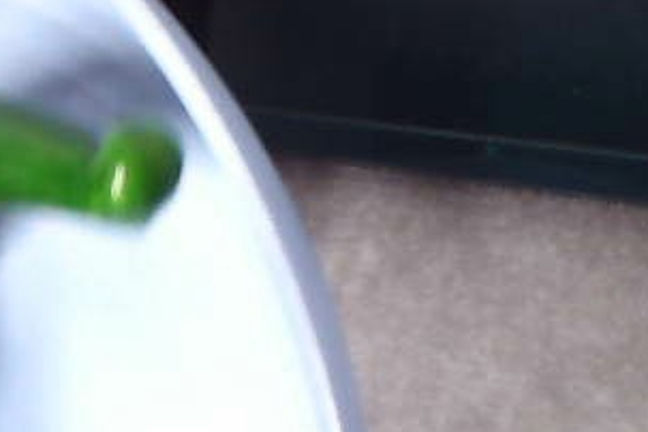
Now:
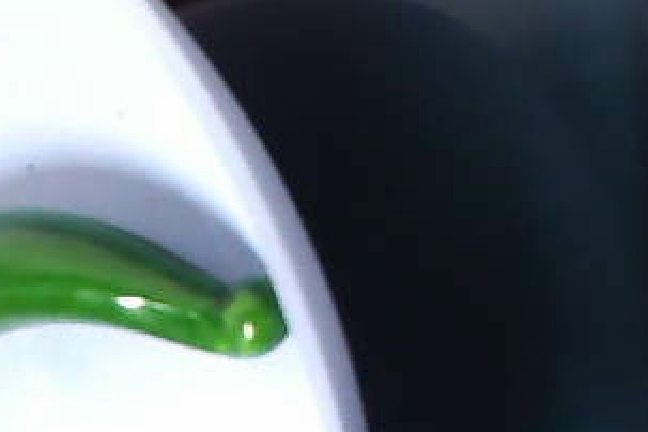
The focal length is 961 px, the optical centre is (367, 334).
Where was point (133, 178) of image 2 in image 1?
out of view
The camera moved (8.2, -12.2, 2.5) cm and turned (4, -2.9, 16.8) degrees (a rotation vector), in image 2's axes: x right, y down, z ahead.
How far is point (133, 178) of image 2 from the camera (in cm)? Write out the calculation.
Same point in image 1: out of view, so can't triangulate
Depth by eye ≈ 14.9 cm
